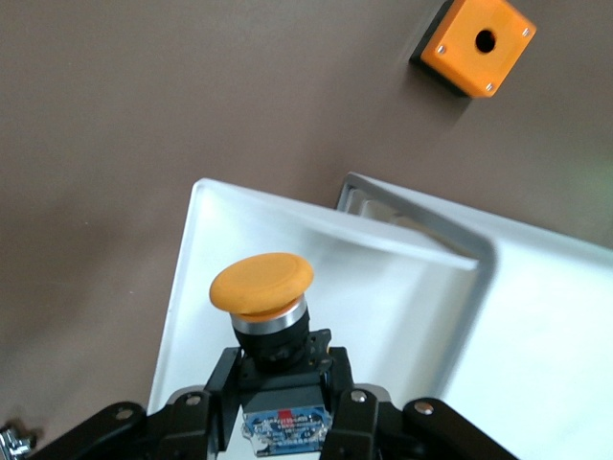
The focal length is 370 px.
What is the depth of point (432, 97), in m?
0.42
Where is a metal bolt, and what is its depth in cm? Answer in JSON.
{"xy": [424, 407], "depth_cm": 10.7}
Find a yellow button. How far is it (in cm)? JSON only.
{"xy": [262, 285], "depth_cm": 13.4}
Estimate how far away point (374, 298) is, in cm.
22.5
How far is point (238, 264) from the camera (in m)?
0.15
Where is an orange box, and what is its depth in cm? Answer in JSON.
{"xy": [480, 38], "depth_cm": 35.4}
